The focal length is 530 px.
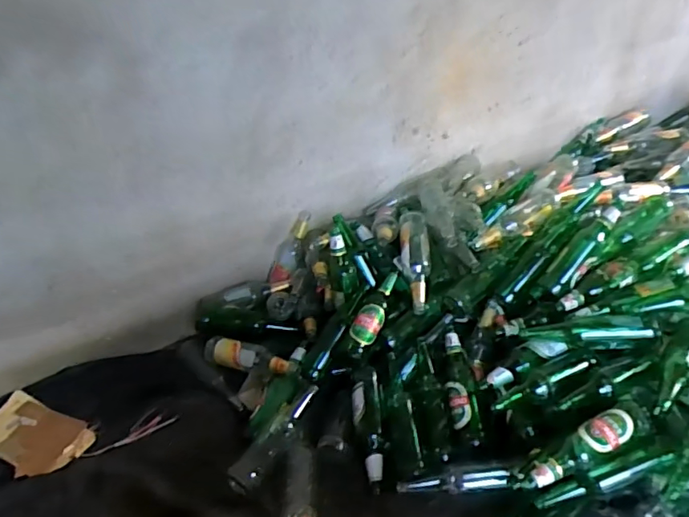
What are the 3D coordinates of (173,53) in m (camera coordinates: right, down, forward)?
(-0.369, -0.442, 1.142)

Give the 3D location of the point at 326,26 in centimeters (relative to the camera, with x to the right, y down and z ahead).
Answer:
(-3.9, -51.8, 118.2)

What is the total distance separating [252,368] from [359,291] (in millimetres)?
303

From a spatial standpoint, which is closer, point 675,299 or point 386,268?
point 675,299

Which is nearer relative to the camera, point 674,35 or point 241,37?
point 241,37

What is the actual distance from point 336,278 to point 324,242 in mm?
92

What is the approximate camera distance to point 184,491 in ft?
3.288

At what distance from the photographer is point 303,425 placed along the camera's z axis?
3.585ft

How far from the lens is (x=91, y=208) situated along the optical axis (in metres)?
1.127

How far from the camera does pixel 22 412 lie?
1151 mm

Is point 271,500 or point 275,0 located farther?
point 275,0

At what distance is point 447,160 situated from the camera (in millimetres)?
1549

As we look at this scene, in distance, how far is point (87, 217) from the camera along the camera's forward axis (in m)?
1.125

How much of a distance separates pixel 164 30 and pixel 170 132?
0.209 meters

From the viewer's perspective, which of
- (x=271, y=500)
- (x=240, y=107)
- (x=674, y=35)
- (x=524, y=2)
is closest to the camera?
(x=271, y=500)

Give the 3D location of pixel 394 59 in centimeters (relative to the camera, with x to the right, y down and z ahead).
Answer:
(12.1, -48.4, 128.1)

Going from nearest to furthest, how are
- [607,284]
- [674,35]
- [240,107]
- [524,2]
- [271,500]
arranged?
[271,500] < [607,284] < [240,107] < [524,2] < [674,35]

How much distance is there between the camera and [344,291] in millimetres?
1234

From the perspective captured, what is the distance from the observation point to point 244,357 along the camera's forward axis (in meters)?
1.195

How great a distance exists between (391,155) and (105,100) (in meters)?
0.715

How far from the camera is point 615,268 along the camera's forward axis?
1.127m

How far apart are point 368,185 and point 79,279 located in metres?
0.768

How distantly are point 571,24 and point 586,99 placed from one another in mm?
249
